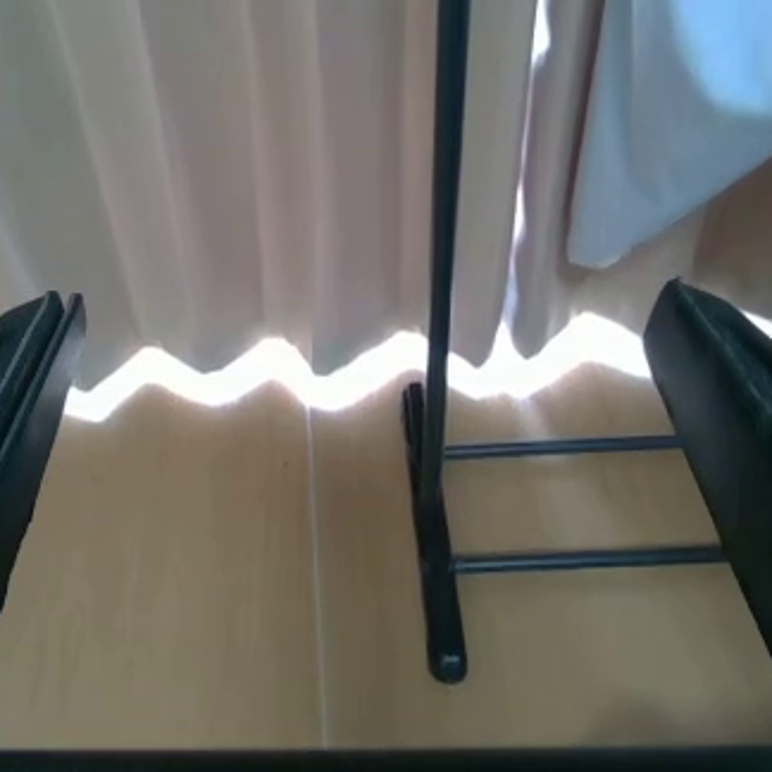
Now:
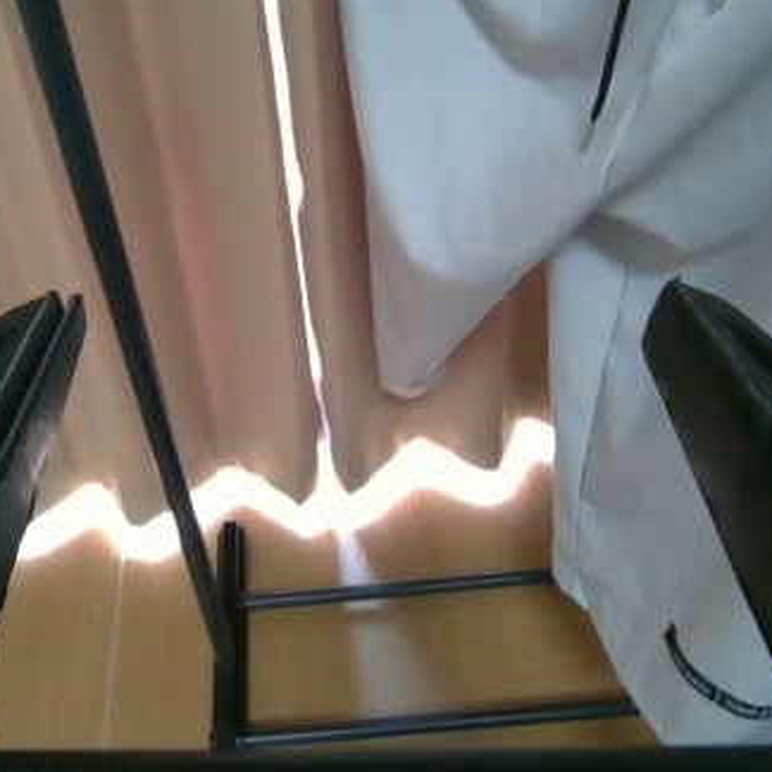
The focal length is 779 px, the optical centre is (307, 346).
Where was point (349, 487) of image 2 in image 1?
[525, 353]
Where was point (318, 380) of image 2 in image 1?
[516, 244]
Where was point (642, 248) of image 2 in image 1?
out of view
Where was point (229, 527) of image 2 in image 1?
[410, 387]
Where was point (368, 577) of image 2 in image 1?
[548, 434]
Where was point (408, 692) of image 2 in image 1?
[599, 533]
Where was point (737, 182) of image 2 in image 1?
out of view
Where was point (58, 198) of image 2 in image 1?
[315, 45]
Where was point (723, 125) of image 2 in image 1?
out of view
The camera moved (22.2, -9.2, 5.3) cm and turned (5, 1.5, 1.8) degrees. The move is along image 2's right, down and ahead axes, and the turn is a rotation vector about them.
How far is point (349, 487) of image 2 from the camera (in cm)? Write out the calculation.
Same point in image 1: (525, 353)
Lens distortion: small
Corrected for the turn = (525, 353) rotated by (-5, -1.5, -1.8) degrees = (505, 414)
Shift in x = 505 − 349 = 156 px
Pixels from centre = 505 − 307 = 198 px
Depth = (focal length × move right − pixels from centre × move ahead) ÷ shift = (779 × 22.2 − 198 × 5.3) ÷ 156 = (17293.8 − 1049.4) ÷ 156 = 16244.4 ÷ 156 = 104.1 cm
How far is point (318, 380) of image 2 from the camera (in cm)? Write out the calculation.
Same point in image 1: (516, 244)
Lens distortion: small
Corrected for the turn = (516, 244) rotated by (-5, -1.5, -1.8) degrees = (491, 307)
Shift in x = 491 − 318 = 173 px
Pixels from centre = 491 − 307 = 184 px
Depth = (focal length × move right − pixels from centre × move ahead) ÷ shift = (779 × 22.2 − 184 × 5.3) ÷ 173 = (17293.8 − 975.2) ÷ 173 = 16318.6 ÷ 173 = 94.3 cm
